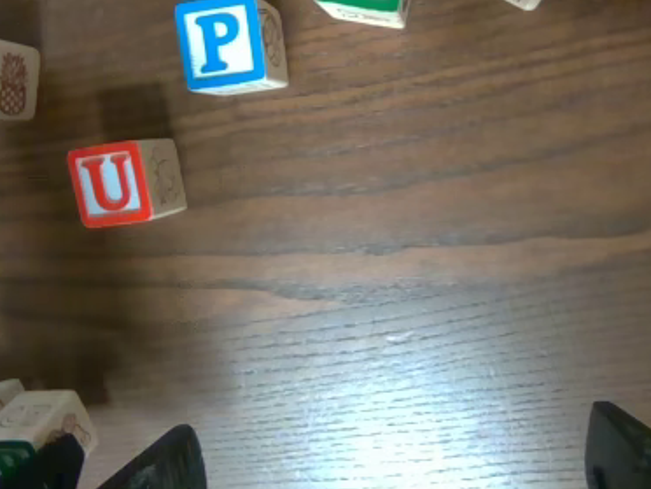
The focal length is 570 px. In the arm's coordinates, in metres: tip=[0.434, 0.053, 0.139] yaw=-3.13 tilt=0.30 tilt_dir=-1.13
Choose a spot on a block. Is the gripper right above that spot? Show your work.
Block: pixel (230, 27)
Spot straight below the gripper: (423, 282)
Offset right in the picture ≈ -0.067 m
Offset up in the picture ≈ 0.096 m
Picture right, in the arm's axes = (cos(yaw), sin(yaw)) = (cos(-3.13), sin(-3.13)) = (-1.000, -0.012)
Picture up, in the arm's axes = (-sin(yaw), cos(yaw)) = (0.012, -1.000)
Move = offset right × picture right + offset up × picture up = -0.067 × (-1.000, -0.012) + 0.096 × (0.012, -1.000) = (0.068, -0.095) m
Goal = tip + move = (0.434, 0.053) + (0.068, -0.095) = (0.502, -0.042) m
Distance to move = √(0.068² + (-0.095)²) = 0.117 m
Lined up (within 0.02 m)? 0.117 ≥ 0.02, so no
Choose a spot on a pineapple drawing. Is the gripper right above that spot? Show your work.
Pineapple drawing: pixel (11, 95)
Spot straight below the gripper: (423, 282)
Offset right in the picture ≈ -0.167 m
Offset up in the picture ≈ 0.076 m
Picture right, in the arm's axes = (cos(yaw), sin(yaw)) = (cos(-3.13), sin(-3.13)) = (-1.000, -0.012)
Picture up, in the arm's axes = (-sin(yaw), cos(yaw)) = (0.012, -1.000)
Move = offset right × picture right + offset up × picture up = -0.167 × (-1.000, -0.012) + 0.076 × (0.012, -1.000) = (0.168, -0.074) m
Goal = tip + move = (0.434, 0.053) + (0.168, -0.074) = (0.602, -0.021) m
Distance to move = √(0.168² + (-0.074)²) = 0.184 m
Lined up (within 0.02 m)? 0.184 ≥ 0.02, so no
